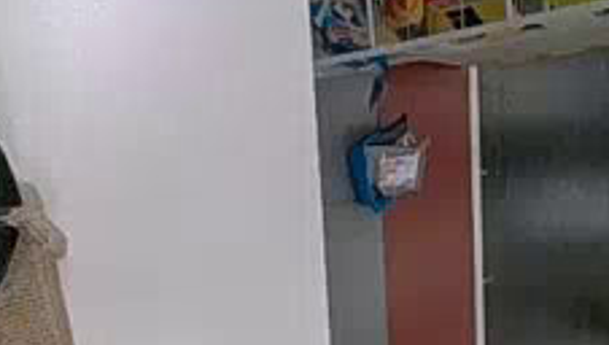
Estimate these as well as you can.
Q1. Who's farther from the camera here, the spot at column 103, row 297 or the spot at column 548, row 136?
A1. spot at column 548, row 136

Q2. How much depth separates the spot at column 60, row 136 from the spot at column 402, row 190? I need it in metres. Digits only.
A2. 1.8

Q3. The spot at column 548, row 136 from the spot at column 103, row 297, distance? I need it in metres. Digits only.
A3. 3.9

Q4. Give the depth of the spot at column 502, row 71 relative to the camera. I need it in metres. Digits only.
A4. 3.2

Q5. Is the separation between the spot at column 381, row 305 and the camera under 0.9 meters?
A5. nope

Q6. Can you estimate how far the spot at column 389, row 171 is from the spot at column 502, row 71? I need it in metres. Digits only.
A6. 1.6

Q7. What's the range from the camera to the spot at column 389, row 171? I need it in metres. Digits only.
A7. 1.9

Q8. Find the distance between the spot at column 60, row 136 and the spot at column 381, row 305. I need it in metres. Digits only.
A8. 2.0

